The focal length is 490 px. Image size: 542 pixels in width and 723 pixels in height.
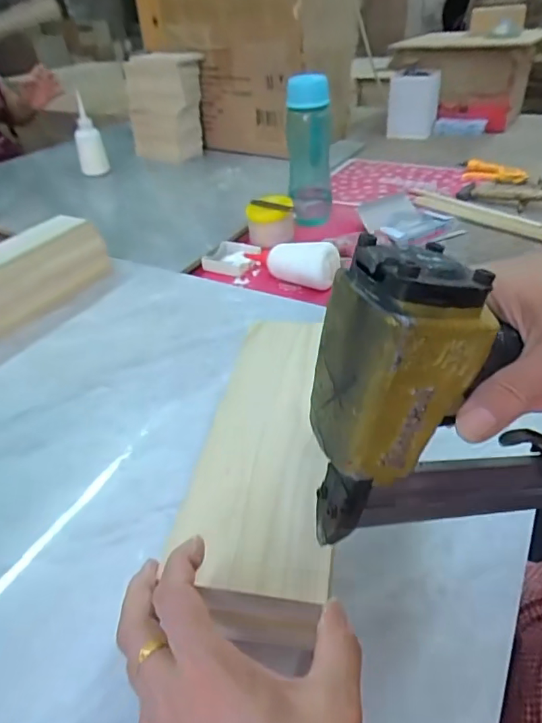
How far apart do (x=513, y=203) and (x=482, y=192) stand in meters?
0.068

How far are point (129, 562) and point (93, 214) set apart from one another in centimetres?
78.9

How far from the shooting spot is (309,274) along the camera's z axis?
704 mm

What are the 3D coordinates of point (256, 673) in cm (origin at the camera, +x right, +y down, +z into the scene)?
(-0.7, 13.8, 21.8)

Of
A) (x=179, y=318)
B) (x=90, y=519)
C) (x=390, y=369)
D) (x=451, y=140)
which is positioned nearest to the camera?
(x=390, y=369)

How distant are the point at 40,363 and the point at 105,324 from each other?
0.346 ft

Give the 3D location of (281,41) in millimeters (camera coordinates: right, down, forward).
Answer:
(22, -684, 1056)

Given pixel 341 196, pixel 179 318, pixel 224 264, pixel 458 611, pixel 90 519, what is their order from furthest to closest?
pixel 341 196
pixel 224 264
pixel 179 318
pixel 90 519
pixel 458 611

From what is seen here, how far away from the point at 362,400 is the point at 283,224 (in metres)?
0.647

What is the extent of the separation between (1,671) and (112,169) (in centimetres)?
106.7

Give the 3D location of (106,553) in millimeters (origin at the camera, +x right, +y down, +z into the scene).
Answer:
(-124, 145, 371)

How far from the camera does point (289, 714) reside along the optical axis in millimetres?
206

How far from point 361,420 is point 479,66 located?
4.469 feet

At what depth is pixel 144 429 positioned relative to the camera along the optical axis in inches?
18.72

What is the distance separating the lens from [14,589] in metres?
0.351

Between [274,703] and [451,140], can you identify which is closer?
[274,703]

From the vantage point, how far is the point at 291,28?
1028mm

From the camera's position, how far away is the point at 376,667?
300 mm

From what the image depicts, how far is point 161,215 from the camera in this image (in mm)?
959

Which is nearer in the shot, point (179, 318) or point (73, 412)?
point (73, 412)

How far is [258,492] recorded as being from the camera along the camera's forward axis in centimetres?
34.5

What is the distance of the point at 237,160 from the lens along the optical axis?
1201mm

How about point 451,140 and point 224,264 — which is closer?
point 224,264
